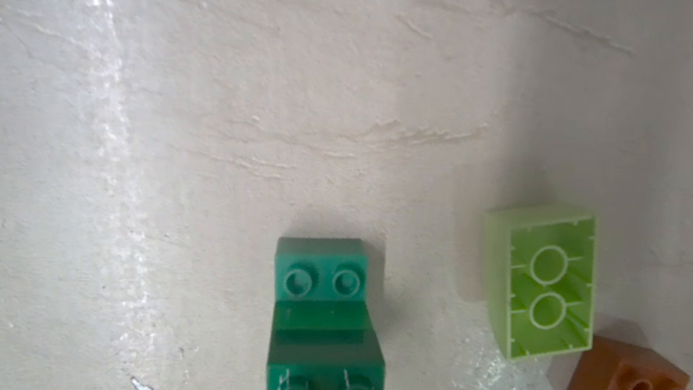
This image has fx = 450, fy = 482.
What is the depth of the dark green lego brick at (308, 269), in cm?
15.2
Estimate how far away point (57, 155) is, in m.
0.152
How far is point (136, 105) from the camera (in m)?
0.150
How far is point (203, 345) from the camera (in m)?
0.174
